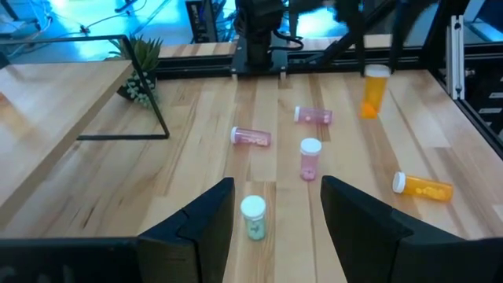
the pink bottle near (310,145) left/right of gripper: right
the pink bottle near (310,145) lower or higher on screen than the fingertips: higher
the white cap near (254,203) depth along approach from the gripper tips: 5.4 inches
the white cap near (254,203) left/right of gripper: left
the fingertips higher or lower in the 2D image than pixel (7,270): higher
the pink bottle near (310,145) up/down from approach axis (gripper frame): down by 2.2 inches
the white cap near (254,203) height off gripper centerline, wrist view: down by 3.8 inches
